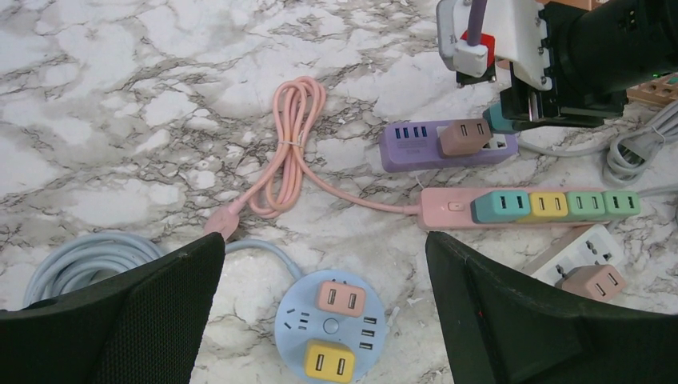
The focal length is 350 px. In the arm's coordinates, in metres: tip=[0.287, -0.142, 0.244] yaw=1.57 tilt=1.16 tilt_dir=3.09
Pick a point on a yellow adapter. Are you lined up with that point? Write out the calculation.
Yellow adapter: at (330, 358)
Going straight down, the gripper lands at: (308, 272)
Offset right in the picture ~ 0.017 m
Offset up in the picture ~ -0.073 m
Picture right, in the arm's axes = (cos(yaw), sin(yaw)) = (cos(1.57), sin(1.57)) = (0.001, 1.000)
Picture up, in the arm's axes = (-sin(yaw), cos(yaw)) = (-1.000, 0.001)
Move = offset right * picture right + offset up * picture up = 0.017 * (0.001, 1.000) + (-0.073) * (-1.000, 0.001) = (0.073, 0.017) m
New position = tip + move = (0.287, -0.142) + (0.073, 0.017) = (0.360, -0.125) m
Length of the move = sqrt(0.073**2 + 0.017**2) = 0.075 m
Lined up (within 0.02 m)? 0.075 >= 0.02, so no
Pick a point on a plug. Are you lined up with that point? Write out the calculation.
Plug: at (340, 300)
Going straight down, the gripper lands at: (308, 272)
Offset right in the picture ~ 0.025 m
Offset up in the picture ~ -0.027 m
Picture right, in the arm's axes = (cos(yaw), sin(yaw)) = (cos(1.57), sin(1.57)) = (0.001, 1.000)
Picture up, in the arm's axes = (-sin(yaw), cos(yaw)) = (-1.000, 0.001)
Move = offset right * picture right + offset up * picture up = 0.025 * (0.001, 1.000) + (-0.027) * (-1.000, 0.001) = (0.027, 0.025) m
New position = tip + move = (0.287, -0.142) + (0.027, 0.025) = (0.314, -0.117) m
Length of the move = sqrt(0.027**2 + 0.025**2) = 0.037 m
Lined up (within 0.02 m)? 0.037 >= 0.02, so no
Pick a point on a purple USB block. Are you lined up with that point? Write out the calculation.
Purple USB block: at (408, 140)
Going straight down, the gripper lands at: (308, 272)
Offset right in the picture ~ 0.109 m
Offset up in the picture ~ 0.144 m
Picture right, in the arm's axes = (cos(yaw), sin(yaw)) = (cos(1.57), sin(1.57)) = (0.001, 1.000)
Picture up, in the arm's axes = (-sin(yaw), cos(yaw)) = (-1.000, 0.001)
Move = offset right * picture right + offset up * picture up = 0.109 * (0.001, 1.000) + 0.144 * (-1.000, 0.001) = (-0.144, 0.109) m
New position = tip + move = (0.287, -0.142) + (-0.144, 0.109) = (0.143, -0.033) m
Length of the move = sqrt((-0.144)**2 + 0.109**2) = 0.181 m
Lined up (within 0.02 m)? 0.181 >= 0.02, so no
